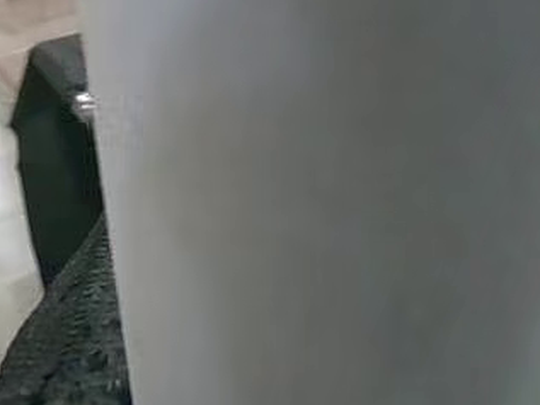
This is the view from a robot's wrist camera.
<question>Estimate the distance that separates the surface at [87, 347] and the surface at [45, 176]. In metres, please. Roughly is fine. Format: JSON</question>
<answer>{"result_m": 0.83}</answer>
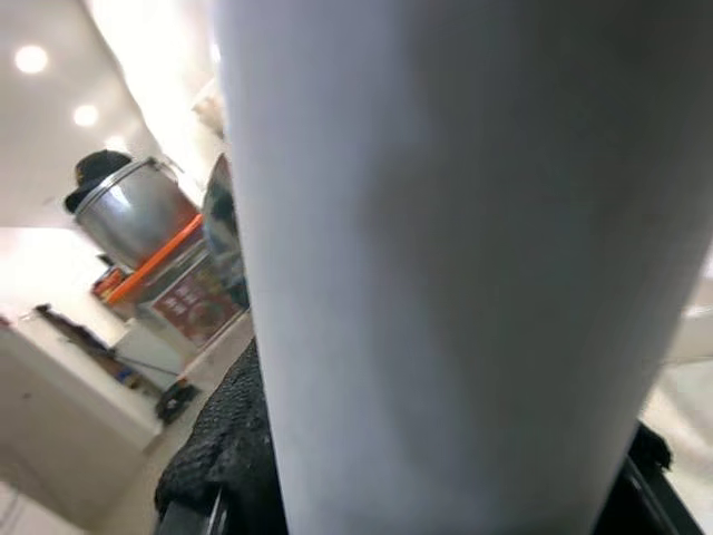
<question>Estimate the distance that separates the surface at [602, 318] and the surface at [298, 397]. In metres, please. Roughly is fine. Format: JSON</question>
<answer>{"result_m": 0.04}</answer>
